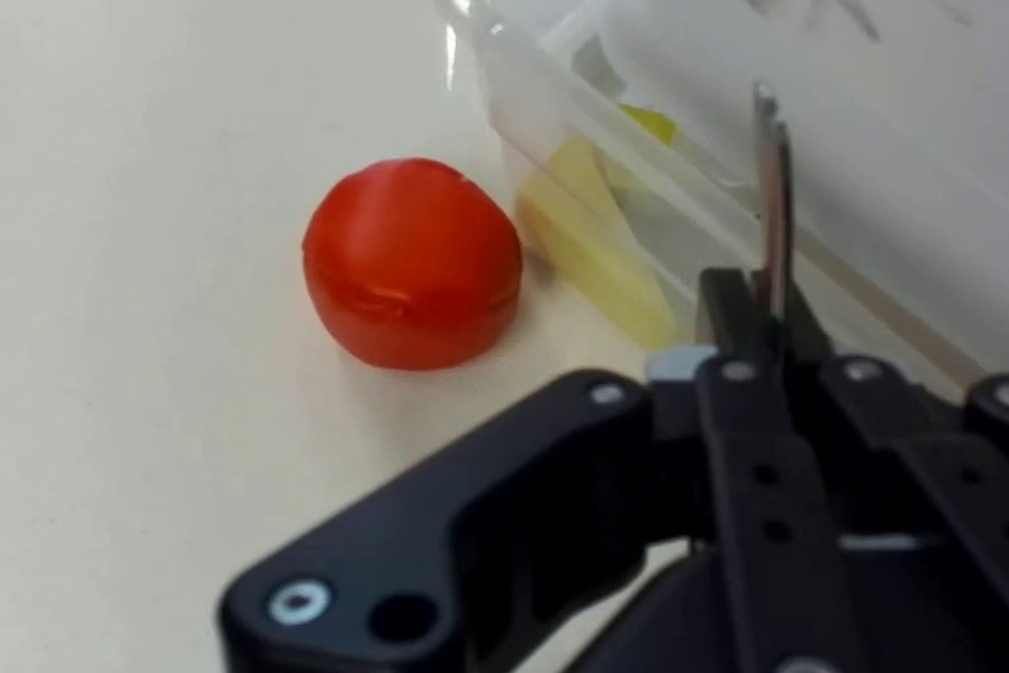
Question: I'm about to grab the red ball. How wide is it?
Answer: 2.3 inches.

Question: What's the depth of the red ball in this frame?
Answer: 9.2 inches.

